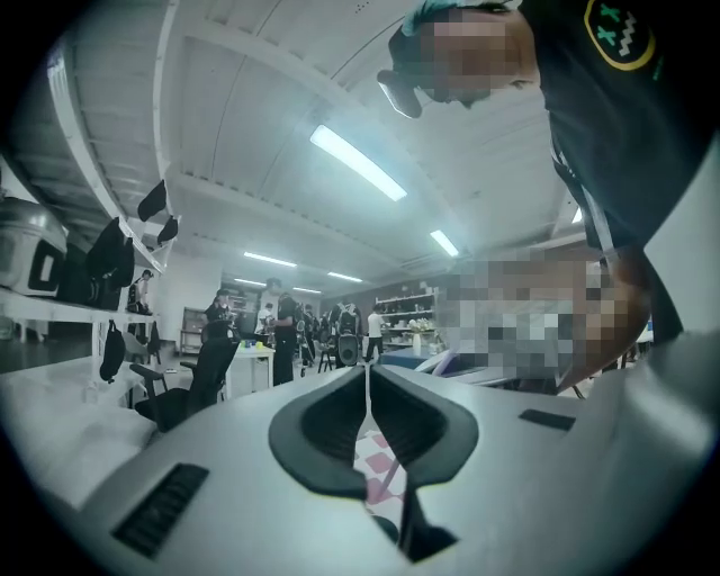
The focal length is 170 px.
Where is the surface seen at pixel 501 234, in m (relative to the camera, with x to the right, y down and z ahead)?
(3.036, -1.113, 3.031)

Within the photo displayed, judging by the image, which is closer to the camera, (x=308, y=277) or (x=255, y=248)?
(x=255, y=248)

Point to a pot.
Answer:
[28,253]

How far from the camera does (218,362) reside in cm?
80.5

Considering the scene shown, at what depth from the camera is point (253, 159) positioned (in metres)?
1.519

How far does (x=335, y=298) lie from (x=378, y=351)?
1.970m

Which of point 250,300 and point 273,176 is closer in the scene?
point 273,176

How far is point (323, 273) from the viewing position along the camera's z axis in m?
4.775

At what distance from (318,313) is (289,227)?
2695 millimetres

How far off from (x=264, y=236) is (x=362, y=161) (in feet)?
8.987

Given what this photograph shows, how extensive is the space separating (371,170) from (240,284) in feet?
15.905

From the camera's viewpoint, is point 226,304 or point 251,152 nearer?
point 251,152

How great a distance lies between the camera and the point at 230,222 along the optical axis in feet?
8.478

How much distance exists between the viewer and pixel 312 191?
7.117 feet

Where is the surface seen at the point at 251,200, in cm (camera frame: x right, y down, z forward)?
(-164.2, -125.6, 210.7)

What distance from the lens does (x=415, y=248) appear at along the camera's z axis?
12.788 feet

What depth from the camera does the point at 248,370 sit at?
9.141 feet

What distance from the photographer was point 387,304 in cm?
491.2
